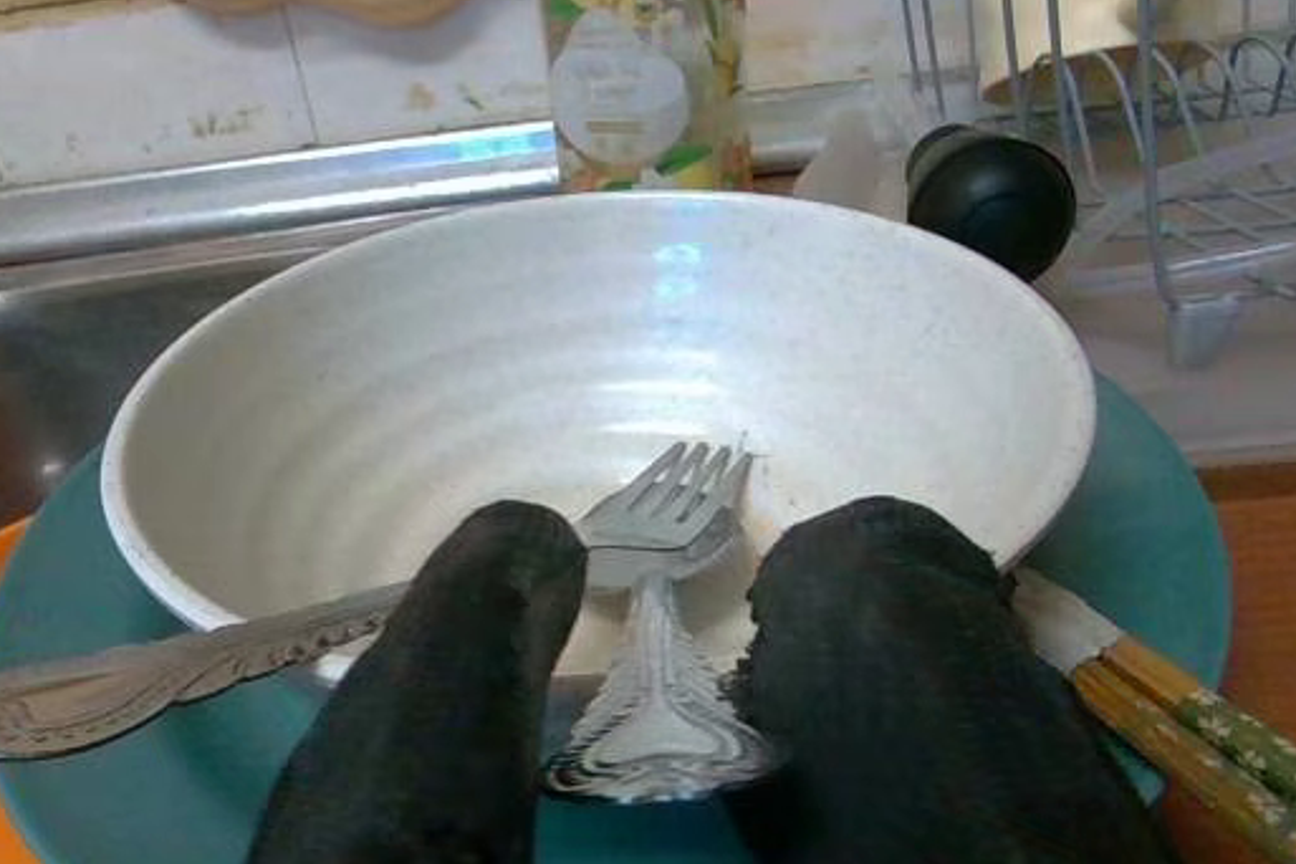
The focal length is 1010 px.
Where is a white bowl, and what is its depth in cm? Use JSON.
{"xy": [471, 357], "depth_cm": 24.2}
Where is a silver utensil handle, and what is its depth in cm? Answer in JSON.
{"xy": [54, 708], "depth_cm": 10.0}
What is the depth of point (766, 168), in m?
0.479
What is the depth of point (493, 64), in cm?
51.4
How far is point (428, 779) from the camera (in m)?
0.063
